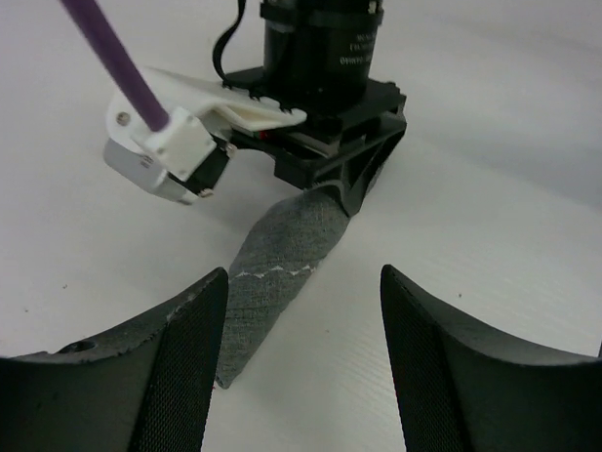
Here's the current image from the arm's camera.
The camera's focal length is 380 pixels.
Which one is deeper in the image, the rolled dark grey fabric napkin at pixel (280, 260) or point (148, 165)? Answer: The rolled dark grey fabric napkin at pixel (280, 260).
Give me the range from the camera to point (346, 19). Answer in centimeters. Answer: 17.0 centimeters.
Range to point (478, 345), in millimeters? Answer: 75 millimeters.
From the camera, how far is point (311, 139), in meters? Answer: 0.175 meters.
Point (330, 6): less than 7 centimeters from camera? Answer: No.
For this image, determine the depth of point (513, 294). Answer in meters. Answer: 0.272 meters.
